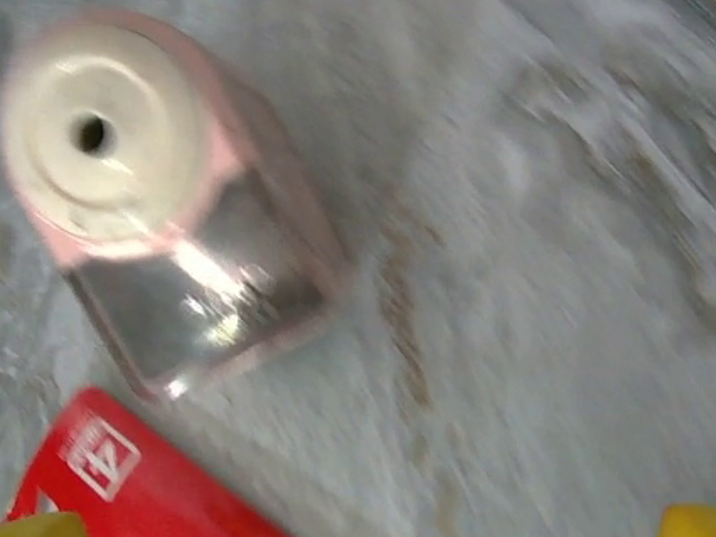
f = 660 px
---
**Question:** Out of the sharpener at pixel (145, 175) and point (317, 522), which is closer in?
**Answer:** sharpener at pixel (145, 175)

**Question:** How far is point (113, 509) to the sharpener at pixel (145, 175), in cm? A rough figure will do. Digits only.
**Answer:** 11

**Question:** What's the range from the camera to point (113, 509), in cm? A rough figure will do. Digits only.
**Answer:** 19

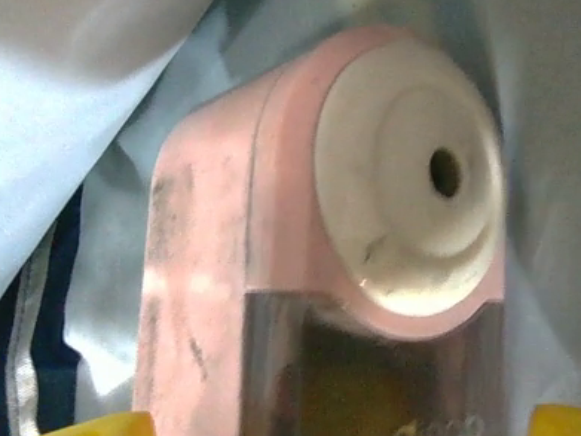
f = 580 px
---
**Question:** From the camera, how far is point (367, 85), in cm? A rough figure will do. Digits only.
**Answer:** 9

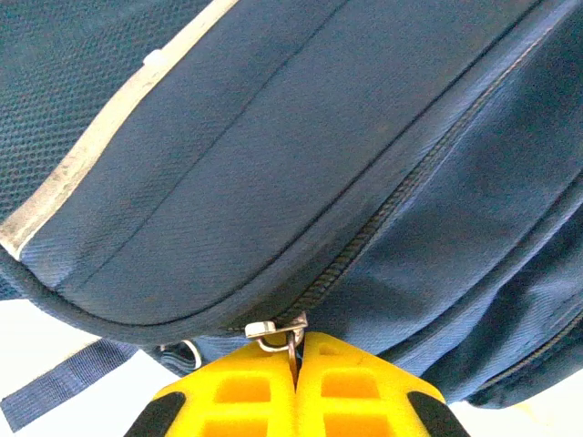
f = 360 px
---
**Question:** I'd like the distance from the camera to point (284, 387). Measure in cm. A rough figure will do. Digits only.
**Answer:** 7

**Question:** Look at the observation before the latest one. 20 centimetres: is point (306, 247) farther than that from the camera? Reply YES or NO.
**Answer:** NO

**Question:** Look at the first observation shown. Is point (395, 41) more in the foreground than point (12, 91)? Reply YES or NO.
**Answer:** NO

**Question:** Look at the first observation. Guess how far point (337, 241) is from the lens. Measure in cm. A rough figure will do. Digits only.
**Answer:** 21

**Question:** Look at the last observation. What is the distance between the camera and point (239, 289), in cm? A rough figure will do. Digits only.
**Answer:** 8

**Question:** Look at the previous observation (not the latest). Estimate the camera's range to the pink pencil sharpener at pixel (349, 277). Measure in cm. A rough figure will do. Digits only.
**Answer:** 8

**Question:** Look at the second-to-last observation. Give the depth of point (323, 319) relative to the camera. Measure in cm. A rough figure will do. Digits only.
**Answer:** 8

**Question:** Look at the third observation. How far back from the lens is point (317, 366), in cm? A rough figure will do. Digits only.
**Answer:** 7

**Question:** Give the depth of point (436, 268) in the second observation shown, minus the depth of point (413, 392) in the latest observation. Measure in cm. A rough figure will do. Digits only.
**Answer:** 3

